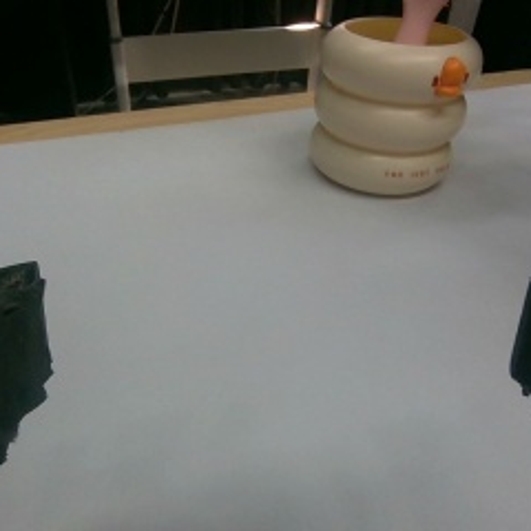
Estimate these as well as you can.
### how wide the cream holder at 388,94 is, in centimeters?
9.4

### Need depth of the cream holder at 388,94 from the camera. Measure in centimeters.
29.2

